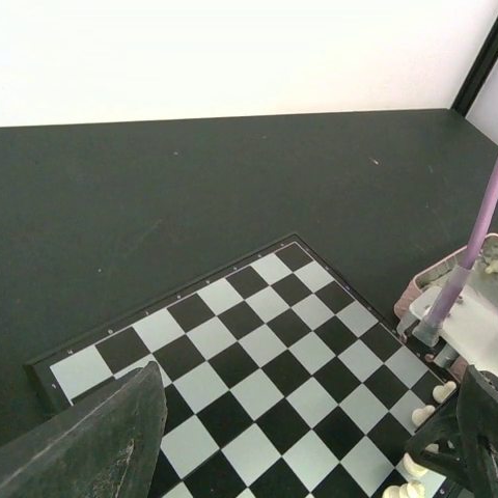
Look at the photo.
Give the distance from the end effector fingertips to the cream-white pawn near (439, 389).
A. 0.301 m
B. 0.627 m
A. 0.301 m
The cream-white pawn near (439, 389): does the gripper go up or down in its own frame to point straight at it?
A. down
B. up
A. down
